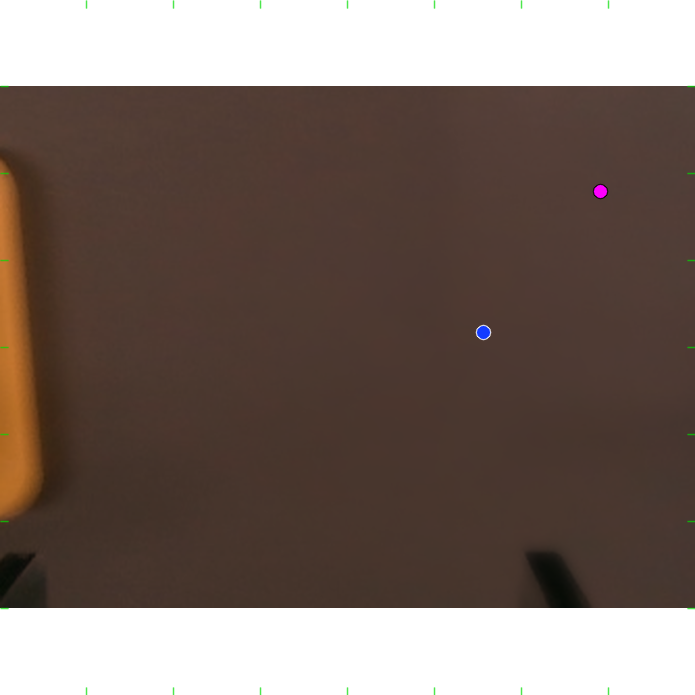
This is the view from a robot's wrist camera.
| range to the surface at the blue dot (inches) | 24 |
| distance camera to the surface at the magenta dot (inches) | 23 |
